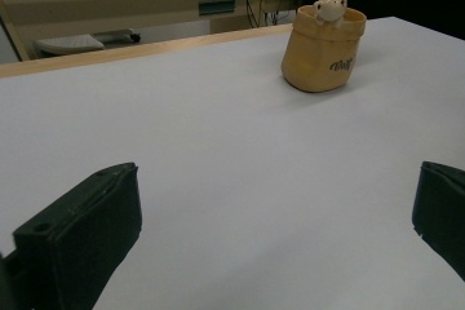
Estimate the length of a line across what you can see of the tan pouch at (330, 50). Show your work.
Real size ≈ 7.4 cm
Edges: (290, 38), (354, 57)
Apparent size = √((354 - 290)² + (57 - 38)²) = 67 px
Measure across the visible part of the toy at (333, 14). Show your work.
Real size ≈ 2.7 cm
Edges: (315, 14), (344, 14)
Apparent size = 344 - 315 = 29 px
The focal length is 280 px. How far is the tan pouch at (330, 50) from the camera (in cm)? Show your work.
Distance from the camera = focal length × real size / apparent size = 280 × 7.4 / 67 = 30.9 cm
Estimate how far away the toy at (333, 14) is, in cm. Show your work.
Distance from the camera = focal length × real size / apparent size = 280 × 2.7 / 29 = 26.1 cm
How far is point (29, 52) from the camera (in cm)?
115.8
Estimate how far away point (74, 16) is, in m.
1.178
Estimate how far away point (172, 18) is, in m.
1.417
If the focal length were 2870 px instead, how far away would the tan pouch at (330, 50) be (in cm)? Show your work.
Distance from the camera = focal length × real size / apparent size = 2870 × 7.4 / 67 = 317.0 cm
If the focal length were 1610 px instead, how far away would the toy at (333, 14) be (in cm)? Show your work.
Distance from the camera = focal length × real size / apparent size = 1610 × 2.7 / 29 = 149.9 cm
